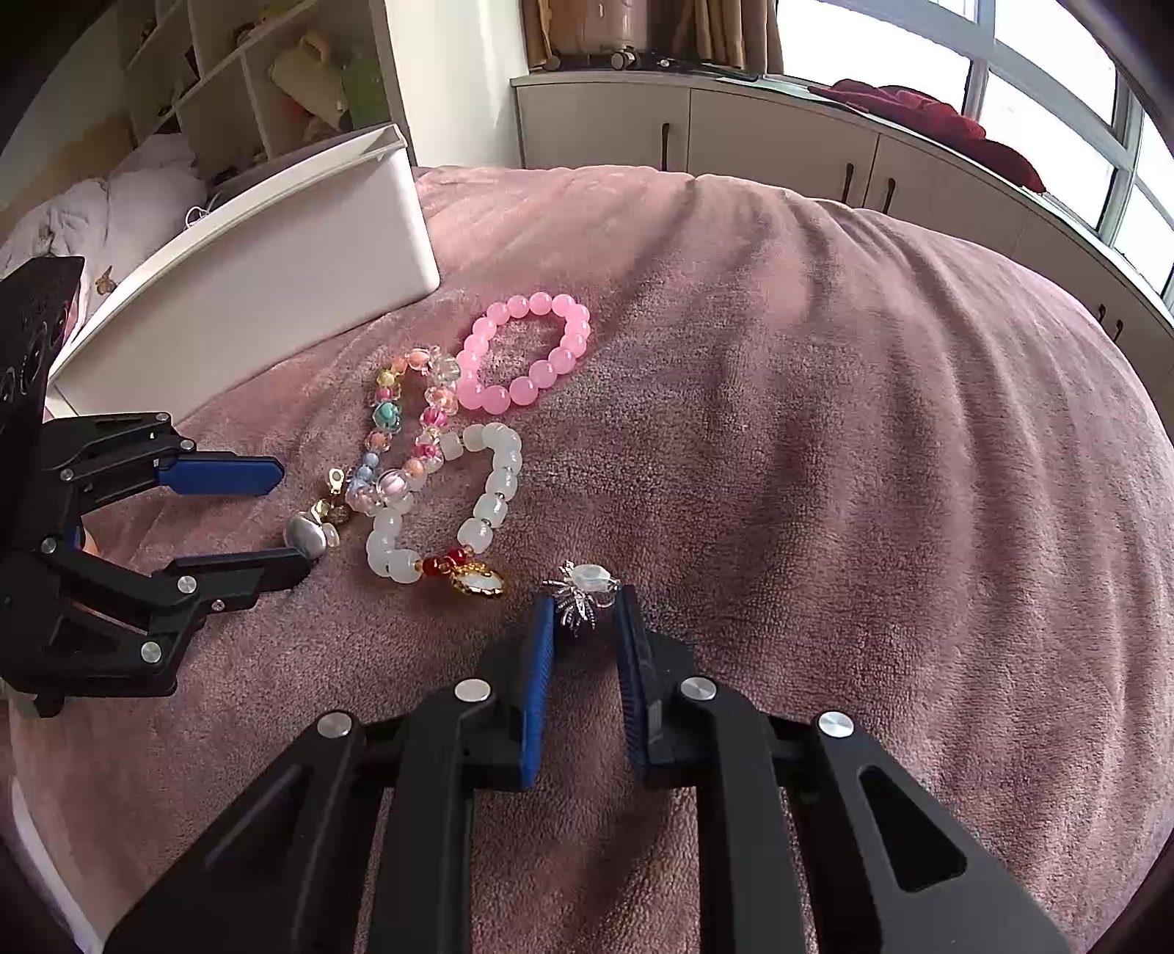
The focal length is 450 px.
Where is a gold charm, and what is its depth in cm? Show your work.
Pixel: (475, 577)
Endpoints: (448, 574), (504, 584)
Size in pixels = √((504 - 448)² + (584 - 574)²) = 57 px
Actual size ≈ 1.7 cm
Distance from the camera = focal length · actual size / size in pixels = 450 · 1.7 / 57 = 13.4 cm
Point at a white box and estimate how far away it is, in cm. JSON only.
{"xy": [323, 246], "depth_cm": 18.7}
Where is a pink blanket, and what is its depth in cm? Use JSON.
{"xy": [862, 459], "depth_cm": 13.4}
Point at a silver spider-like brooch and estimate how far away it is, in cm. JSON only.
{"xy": [585, 588], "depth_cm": 12.2}
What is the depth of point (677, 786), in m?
0.068
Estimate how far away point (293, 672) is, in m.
0.116
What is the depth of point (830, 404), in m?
0.147
